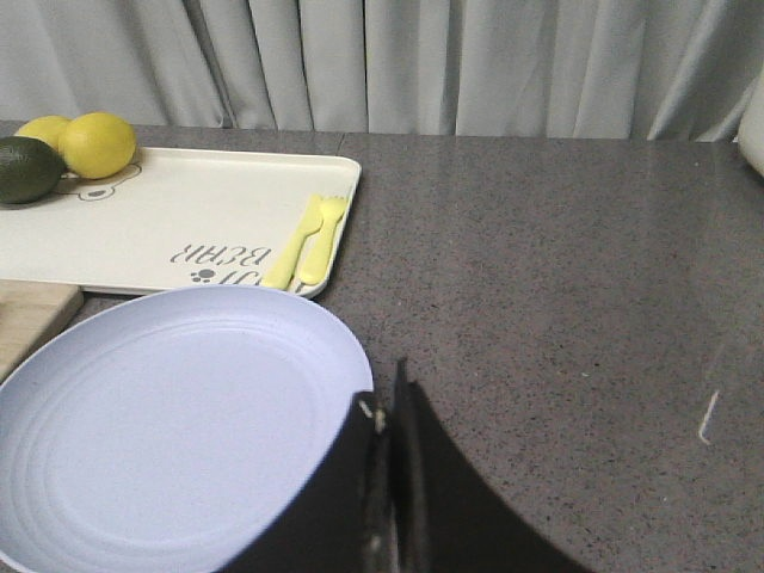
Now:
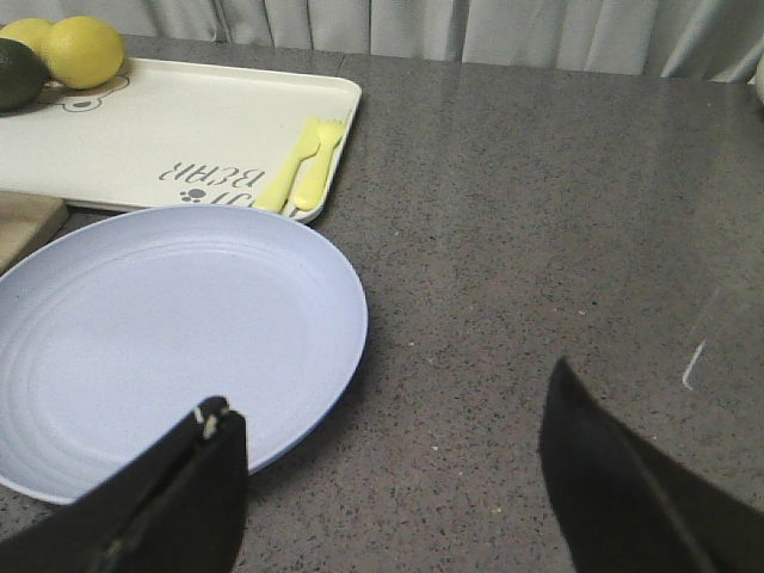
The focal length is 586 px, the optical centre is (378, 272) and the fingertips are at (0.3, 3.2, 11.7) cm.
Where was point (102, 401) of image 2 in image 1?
[116, 485]
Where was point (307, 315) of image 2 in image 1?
[315, 389]
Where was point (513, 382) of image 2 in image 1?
[521, 448]
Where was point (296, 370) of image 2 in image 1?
[305, 444]
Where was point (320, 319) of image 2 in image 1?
[328, 392]
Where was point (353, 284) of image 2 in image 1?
[359, 356]
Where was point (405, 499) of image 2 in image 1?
out of view
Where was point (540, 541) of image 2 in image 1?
out of view
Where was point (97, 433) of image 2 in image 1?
[112, 517]
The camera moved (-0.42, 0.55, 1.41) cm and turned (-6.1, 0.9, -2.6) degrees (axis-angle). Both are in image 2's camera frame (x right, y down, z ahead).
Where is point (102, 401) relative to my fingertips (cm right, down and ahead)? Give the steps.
In image 1: (116, 485)
Lens distortion: small
Corrected for the turn = (116, 485) rotated by (6.1, -0.9, 2.6) degrees = (105, 406)
Disparity in y = 406 - 401 = 5 px, too small to triangulate
Depth ≈ 33.1 cm
Right of the camera ≈ -15.4 cm
Down from the camera ≈ 7.2 cm
From the fingertips = (right, down, depth) - fingertips = (-15.4, 7.2, 33.1) - (0.3, 3.2, 11.7) = (-15.7, 4.0, 21.4) cm
Is that point where the fingertips would close? no
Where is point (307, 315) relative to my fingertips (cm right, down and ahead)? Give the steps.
In image 1: (315, 389)
Lens distortion: small
Corrected for the turn = (315, 389) rotated by (6.1, -0.9, 2.6) degrees = (303, 322)
Disparity in y = 322 - 315 = 7 px, too small to triangulate
Depth ≈ 37.4 cm
Right of the camera = (x - centre x) * depth / focal length = (307 - 378) * 37.4 / 586 = -4.5 cm
Down from the camera = (y - centre y) * depth / focal length = (315 - 272) * 37.4 / 586 = 2.7 cm
From the fingertips = (right, down, depth) - fingertips = (-4.5, 2.7, 37.4) - (0.3, 3.2, 11.7) = (-4.8, -0.5, 25.7) cm
Is that point where the fingertips would close? no
